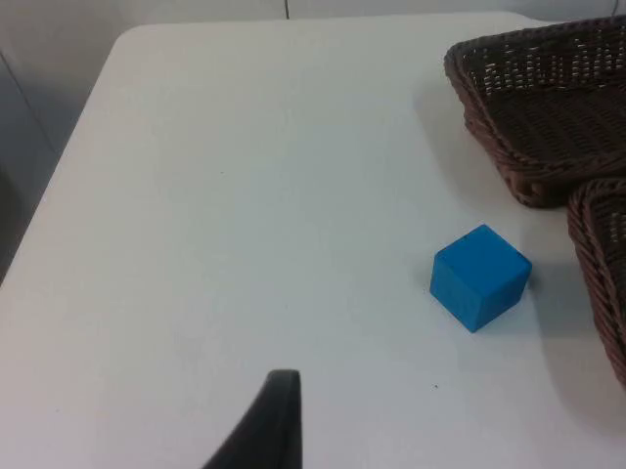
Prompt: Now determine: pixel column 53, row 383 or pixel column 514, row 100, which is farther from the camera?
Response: Pixel column 514, row 100.

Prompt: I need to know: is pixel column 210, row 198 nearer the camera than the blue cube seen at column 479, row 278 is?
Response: No.

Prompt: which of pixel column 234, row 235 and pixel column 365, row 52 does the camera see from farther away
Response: Pixel column 365, row 52.

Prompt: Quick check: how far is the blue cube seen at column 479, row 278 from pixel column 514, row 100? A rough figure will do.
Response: About 25 centimeters.

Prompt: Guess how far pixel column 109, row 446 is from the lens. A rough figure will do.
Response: About 41 centimeters.

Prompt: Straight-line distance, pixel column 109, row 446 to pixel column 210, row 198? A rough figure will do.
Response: About 24 centimeters.

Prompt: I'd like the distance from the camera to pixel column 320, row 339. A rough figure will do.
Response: About 45 centimeters.

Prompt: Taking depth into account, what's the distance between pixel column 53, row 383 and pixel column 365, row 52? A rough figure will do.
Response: About 48 centimeters.

